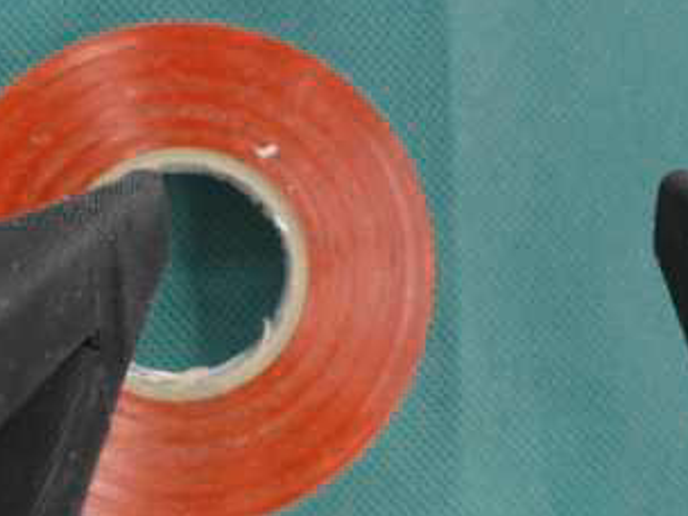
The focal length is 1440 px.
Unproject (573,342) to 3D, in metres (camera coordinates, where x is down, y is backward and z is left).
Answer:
(0.014, -0.234, -0.037)

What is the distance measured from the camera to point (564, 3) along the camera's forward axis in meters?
0.23

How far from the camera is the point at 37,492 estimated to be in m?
0.14

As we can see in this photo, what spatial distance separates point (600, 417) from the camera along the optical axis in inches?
9.21

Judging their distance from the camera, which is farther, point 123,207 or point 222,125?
point 222,125

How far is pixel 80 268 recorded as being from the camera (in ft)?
0.45

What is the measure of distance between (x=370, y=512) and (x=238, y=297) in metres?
0.04

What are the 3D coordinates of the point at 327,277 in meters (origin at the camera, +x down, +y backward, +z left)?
(0.003, -0.212, 0.002)

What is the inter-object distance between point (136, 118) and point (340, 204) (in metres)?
0.03

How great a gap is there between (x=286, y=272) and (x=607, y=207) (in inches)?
2.20

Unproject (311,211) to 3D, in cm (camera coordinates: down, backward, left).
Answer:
(-0.7, -21.2, 0.5)

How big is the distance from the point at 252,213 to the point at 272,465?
0.135 feet

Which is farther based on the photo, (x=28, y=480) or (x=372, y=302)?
(x=372, y=302)

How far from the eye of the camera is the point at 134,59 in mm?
209

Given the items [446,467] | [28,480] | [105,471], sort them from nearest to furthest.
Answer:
[28,480] < [105,471] < [446,467]

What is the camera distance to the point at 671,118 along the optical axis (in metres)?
0.24

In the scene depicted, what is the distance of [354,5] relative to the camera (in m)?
0.23

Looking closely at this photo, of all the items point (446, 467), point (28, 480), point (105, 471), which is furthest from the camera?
point (446, 467)

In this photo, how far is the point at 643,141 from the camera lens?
235mm

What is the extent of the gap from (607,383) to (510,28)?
0.196 ft

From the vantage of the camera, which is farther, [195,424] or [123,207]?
[195,424]

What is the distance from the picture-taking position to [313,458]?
21.0 cm

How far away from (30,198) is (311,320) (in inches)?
1.75
